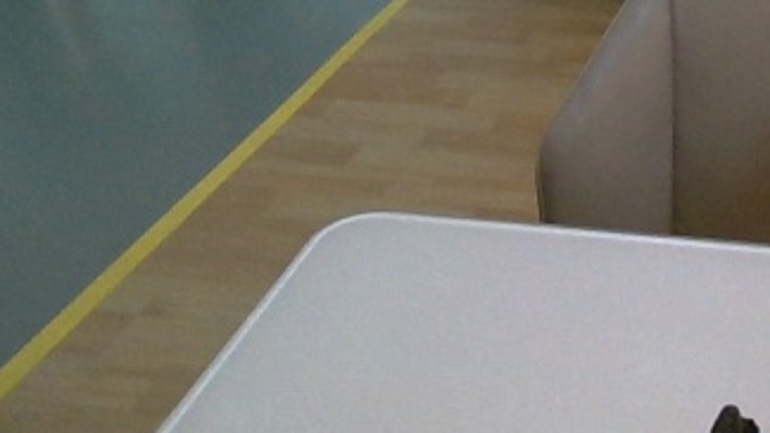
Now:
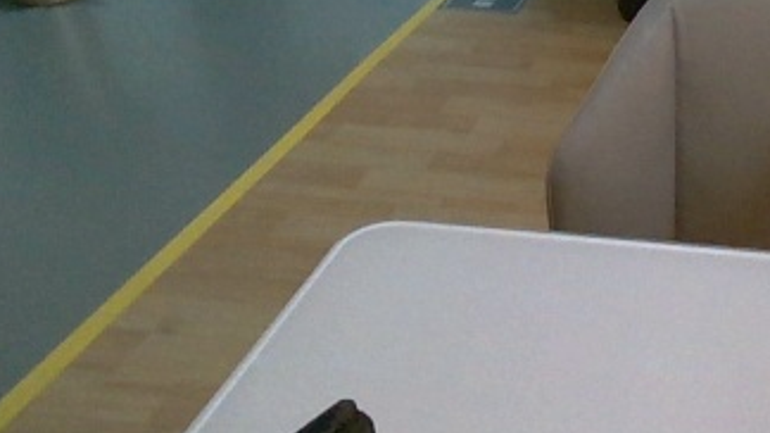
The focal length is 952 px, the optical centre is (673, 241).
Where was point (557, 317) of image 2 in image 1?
[546, 317]
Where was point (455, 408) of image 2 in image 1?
[436, 417]
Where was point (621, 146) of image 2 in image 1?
[615, 132]
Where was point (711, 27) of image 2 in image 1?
[710, 6]
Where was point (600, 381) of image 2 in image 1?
[591, 388]
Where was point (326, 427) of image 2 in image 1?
on the gripper
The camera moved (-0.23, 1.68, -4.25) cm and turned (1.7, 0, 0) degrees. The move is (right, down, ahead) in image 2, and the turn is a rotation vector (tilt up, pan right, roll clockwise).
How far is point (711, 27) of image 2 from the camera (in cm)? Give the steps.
In image 1: (710, 6)
Lens distortion: small
With the camera's turn undone = (710, 6) rotated by (-1.7, 0, 0) degrees = (710, 36)
Disparity in y = 36 - 27 = 9 px, too small to triangulate
Depth by eye ≈ 88.6 cm
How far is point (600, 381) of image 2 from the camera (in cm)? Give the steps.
In image 1: (591, 388)
Lens distortion: small
With the camera's turn undone = (591, 388) rotated by (-1.7, 0, 0) degrees = (591, 417)
Disparity in y = 417 - 381 = 36 px
Pixels from centre = 417 - 241 = 176 px
Depth = (focal length × move down - pixels from centre × move ahead) / disparity = (952 × 1.68 - 176 × (-4.25)) / 36 = (1599.36 - (-748)) / 36 = 2347.36 / 36 = 65.2 cm
